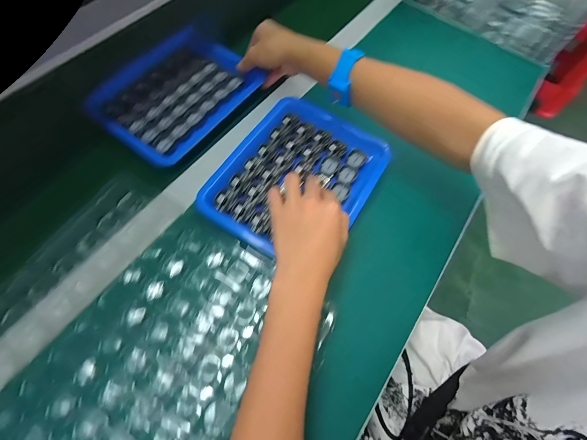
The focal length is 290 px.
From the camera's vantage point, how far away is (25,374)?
27.2 cm

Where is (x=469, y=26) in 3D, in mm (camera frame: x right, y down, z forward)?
(333, -368, 549)

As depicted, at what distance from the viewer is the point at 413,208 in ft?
1.431

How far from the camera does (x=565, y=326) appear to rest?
0.728 ft

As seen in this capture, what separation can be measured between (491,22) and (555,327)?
0.554 metres

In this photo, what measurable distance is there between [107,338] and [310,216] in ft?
0.789

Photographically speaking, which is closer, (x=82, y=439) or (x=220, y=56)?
(x=82, y=439)

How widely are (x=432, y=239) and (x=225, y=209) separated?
306 mm

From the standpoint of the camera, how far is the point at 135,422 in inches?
10.20

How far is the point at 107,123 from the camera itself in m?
0.390

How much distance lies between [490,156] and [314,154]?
0.204m

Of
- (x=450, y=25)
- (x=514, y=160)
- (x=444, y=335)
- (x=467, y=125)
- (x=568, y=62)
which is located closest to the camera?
(x=514, y=160)

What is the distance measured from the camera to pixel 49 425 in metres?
0.260

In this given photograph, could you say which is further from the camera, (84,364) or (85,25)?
(85,25)

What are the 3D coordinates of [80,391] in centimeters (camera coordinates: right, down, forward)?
(-20.2, 16.2, 27.4)

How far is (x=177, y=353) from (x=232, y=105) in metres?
0.341

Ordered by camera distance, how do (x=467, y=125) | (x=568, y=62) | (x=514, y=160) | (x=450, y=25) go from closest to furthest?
(x=514, y=160) < (x=467, y=125) < (x=450, y=25) < (x=568, y=62)

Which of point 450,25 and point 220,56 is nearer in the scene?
point 220,56

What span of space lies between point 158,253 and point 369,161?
0.290 meters

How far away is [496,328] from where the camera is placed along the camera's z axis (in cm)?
97.3

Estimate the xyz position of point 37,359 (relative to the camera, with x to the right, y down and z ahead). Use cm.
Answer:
(-24.4, 13.4, 27.6)

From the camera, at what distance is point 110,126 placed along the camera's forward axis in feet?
1.267

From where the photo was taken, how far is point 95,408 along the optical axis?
0.266m
